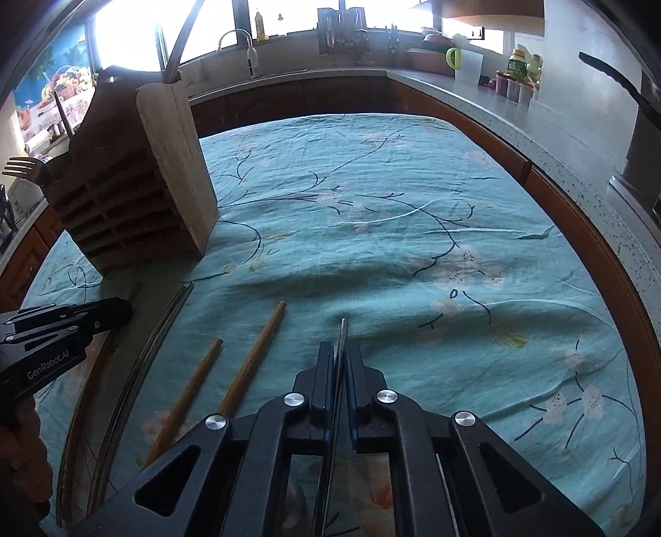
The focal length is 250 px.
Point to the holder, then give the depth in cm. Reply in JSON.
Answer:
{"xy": [145, 186], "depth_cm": 12.4}

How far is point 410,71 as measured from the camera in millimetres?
800

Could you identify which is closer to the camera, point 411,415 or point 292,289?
point 411,415

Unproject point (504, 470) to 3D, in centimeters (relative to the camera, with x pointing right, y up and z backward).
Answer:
(4.6, -5.1, -4.3)

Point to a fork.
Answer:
(21, 167)

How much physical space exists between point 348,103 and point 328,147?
878mm

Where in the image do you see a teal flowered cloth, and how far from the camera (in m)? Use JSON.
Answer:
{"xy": [393, 198], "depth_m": 0.205}

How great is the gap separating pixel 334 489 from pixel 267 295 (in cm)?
11.4

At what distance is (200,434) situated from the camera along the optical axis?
0.188ft

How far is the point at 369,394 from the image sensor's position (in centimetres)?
8.3

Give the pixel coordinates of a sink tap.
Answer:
[248,46]

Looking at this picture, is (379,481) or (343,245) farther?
(343,245)

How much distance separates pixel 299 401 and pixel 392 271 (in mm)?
103

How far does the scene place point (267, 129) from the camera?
14.04 inches

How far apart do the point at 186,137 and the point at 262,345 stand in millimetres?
160

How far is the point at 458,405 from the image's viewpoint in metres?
0.102

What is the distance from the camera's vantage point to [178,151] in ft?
0.445

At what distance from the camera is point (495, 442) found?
52 millimetres

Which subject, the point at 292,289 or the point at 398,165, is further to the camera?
the point at 398,165

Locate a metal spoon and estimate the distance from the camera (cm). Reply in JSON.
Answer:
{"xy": [343, 331], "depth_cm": 13.3}

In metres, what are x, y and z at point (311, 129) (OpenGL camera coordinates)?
(-0.037, 0.235, -0.337)

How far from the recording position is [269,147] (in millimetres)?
305
